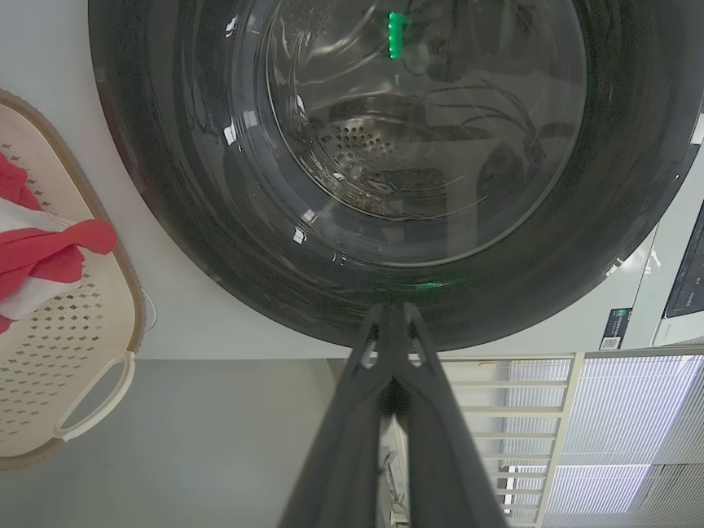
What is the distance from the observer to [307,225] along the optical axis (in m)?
0.437

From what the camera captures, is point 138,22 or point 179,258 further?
point 179,258

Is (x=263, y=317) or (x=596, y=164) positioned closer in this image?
(x=596, y=164)

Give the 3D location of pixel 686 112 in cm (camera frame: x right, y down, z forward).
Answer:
(25.4, -11.5, 27.1)

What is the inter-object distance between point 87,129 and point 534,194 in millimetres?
450

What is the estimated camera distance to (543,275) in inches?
14.94

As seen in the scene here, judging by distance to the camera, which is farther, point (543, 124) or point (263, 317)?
point (263, 317)

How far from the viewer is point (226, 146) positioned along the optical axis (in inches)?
15.25

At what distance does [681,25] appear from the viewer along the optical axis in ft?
0.817

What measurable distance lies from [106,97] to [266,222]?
18.0 centimetres

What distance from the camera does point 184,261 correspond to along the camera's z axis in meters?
0.490

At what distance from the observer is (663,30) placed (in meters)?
0.256

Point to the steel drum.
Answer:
(367, 140)

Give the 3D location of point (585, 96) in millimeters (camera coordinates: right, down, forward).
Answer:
(198, -143, 315)

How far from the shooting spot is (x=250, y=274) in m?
0.436

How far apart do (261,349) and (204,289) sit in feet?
0.367

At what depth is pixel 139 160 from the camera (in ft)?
1.286

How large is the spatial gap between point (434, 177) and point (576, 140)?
136 mm
